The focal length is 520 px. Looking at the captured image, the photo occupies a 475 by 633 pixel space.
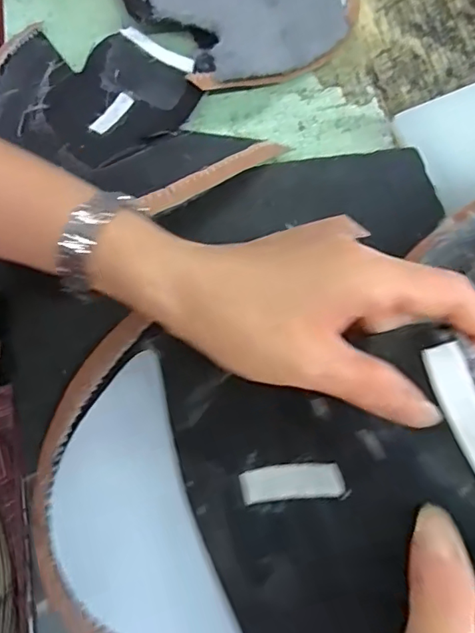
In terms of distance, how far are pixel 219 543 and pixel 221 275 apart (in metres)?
0.14

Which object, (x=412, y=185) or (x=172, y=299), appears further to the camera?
(x=412, y=185)

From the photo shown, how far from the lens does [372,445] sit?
0.24 metres

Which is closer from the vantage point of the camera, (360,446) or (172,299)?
(172,299)

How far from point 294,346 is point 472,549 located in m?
0.10

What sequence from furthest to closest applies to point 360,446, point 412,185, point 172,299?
1. point 412,185
2. point 360,446
3. point 172,299

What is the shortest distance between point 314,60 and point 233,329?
329mm

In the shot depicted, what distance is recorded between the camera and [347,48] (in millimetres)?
447

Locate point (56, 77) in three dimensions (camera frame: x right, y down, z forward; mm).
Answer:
(-150, -200, 377)

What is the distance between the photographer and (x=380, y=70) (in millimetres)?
451

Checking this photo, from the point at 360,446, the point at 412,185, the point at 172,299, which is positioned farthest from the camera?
the point at 412,185

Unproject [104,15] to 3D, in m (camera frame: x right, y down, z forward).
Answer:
(-0.119, -0.271, 0.404)

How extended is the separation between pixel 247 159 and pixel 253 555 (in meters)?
0.24

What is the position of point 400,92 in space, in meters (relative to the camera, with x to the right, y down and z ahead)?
(0.135, -0.200, 0.452)

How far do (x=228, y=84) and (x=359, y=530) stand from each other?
31.0 centimetres

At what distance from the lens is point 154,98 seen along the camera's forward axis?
15.21 inches

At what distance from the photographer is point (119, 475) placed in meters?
0.29

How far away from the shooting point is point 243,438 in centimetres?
27.0

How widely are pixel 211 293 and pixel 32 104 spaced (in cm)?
26.6

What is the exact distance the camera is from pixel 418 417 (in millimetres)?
226

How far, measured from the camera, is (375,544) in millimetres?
250

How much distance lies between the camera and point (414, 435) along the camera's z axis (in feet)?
0.76
